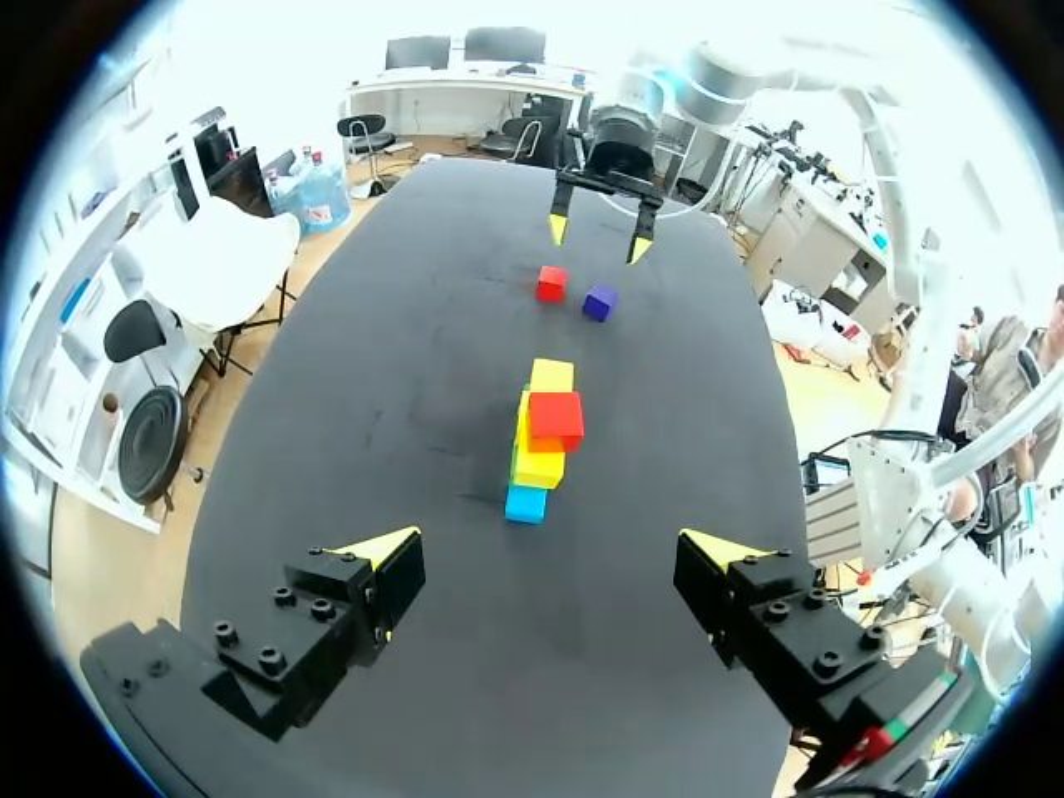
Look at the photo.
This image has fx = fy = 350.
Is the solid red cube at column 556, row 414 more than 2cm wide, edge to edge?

yes

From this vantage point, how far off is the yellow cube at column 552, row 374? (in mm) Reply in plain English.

Measured from the camera, the yellow cube at column 552, row 374 is 262mm away.

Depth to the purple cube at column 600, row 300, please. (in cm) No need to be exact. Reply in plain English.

In camera coordinates, the purple cube at column 600, row 300 has a depth of 39cm.

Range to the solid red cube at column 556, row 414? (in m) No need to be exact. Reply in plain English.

Measured from the camera, the solid red cube at column 556, row 414 is 0.21m away.

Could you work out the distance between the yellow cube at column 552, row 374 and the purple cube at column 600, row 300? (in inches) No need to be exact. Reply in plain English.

Between the yellow cube at column 552, row 374 and the purple cube at column 600, row 300, the distance is 7in.

